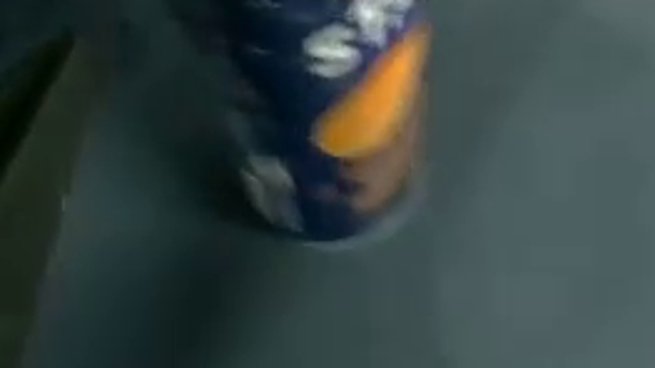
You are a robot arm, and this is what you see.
Input: I want to know how far the surface at column 317, row 175 is from the camera. Use a full sentence.
Output: Along the camera's viewing axis, the surface at column 317, row 175 is 25.4 cm out.
Input: Determine whether the surface at column 606, row 8 is positioned farther from the camera than the surface at column 207, row 28. Answer yes or no.
Output: yes
Input: The surface at column 569, row 150 — depth? Use a full sentence.
Output: The surface at column 569, row 150 has a depth from the camera of 31.8 cm.
